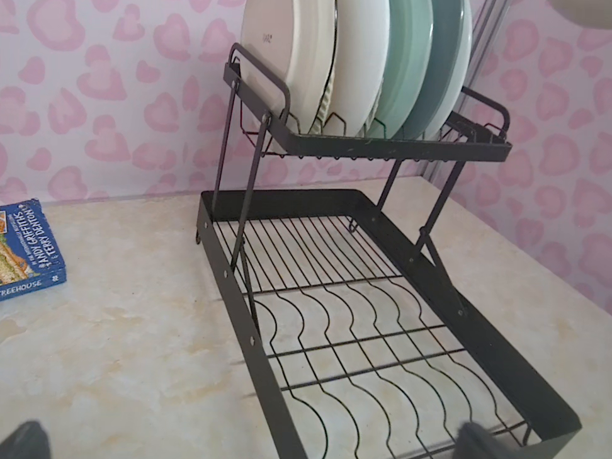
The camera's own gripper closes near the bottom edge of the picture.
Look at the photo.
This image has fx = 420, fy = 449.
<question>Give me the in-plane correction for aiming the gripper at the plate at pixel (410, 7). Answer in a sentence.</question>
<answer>To point right at the plate at pixel (410, 7), I need to shift 14.6 cm right and 6.7 cm up.</answer>
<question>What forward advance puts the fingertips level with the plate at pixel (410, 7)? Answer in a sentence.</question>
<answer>Along where the gripper points, the separation between its tips and the plate at pixel (410, 7) is 33.0 cm.</answer>
